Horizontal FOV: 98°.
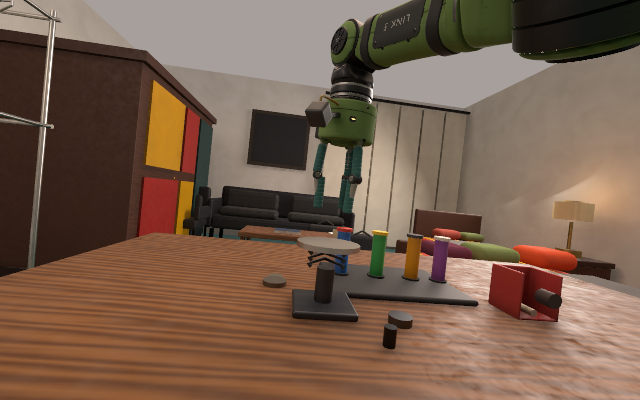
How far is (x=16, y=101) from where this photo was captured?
2430 mm

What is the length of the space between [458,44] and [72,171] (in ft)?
10.604

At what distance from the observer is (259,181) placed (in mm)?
5755

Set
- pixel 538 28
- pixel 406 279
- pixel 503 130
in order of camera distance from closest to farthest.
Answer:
pixel 538 28 < pixel 406 279 < pixel 503 130

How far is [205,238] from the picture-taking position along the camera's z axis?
112.0 centimetres

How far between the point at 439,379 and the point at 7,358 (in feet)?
1.677

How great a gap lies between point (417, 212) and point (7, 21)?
5.527 meters

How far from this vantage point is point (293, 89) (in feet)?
18.948

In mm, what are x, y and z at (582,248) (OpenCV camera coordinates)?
(3218, 595, 3419)

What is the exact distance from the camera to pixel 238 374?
0.328m

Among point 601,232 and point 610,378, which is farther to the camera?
point 601,232

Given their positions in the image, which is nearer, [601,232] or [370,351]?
[370,351]

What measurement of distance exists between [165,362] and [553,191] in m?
4.937

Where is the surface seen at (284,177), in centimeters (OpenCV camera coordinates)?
(-73.9, -46.8, 580.5)

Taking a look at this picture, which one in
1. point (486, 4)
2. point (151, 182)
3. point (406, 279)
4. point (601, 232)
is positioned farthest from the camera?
point (601, 232)

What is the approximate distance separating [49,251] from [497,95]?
674.8 cm

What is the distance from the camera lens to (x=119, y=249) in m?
0.821

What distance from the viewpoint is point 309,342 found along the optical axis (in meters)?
0.416

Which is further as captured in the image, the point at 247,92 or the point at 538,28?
the point at 247,92

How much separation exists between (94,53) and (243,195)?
9.030 ft

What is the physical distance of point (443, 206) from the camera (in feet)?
19.656

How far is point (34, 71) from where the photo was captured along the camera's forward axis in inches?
95.97

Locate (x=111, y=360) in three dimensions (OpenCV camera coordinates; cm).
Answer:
(-24.6, 19.0, 33.0)
